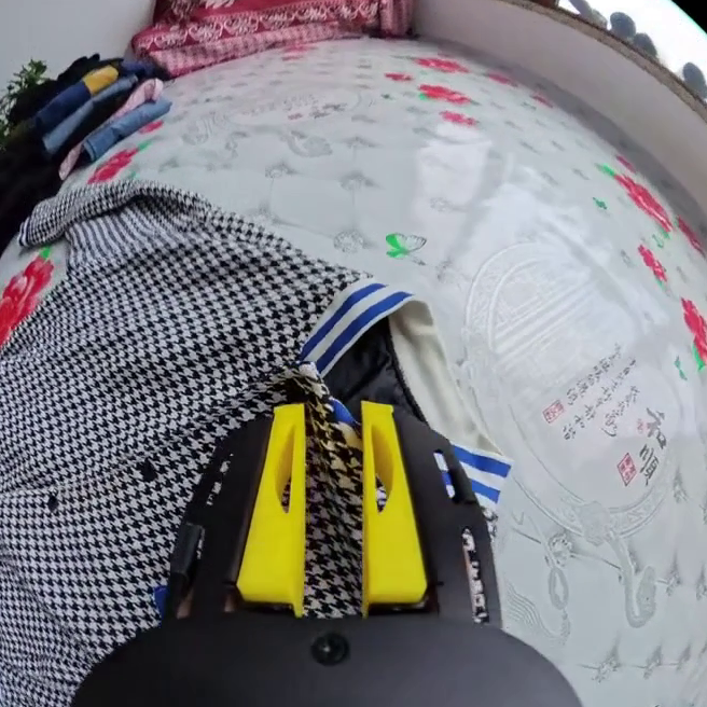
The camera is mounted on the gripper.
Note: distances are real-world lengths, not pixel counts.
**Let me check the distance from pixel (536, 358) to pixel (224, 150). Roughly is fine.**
That's roughly 54 cm.

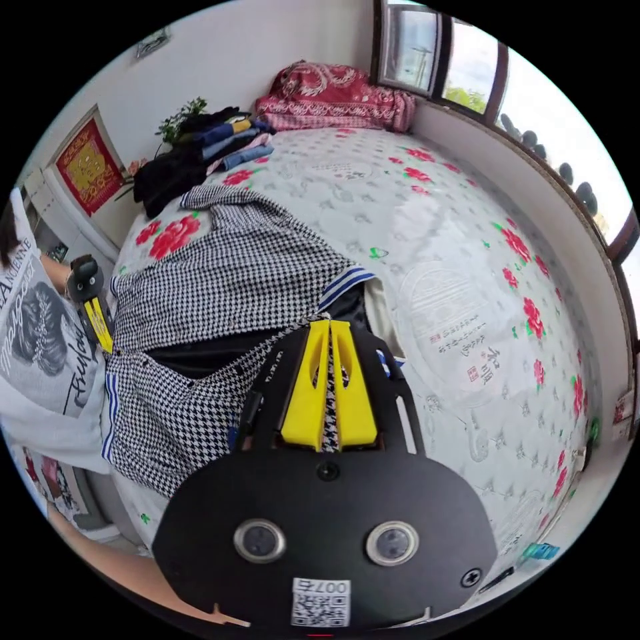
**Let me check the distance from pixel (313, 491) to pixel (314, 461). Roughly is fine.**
That's roughly 1 cm.

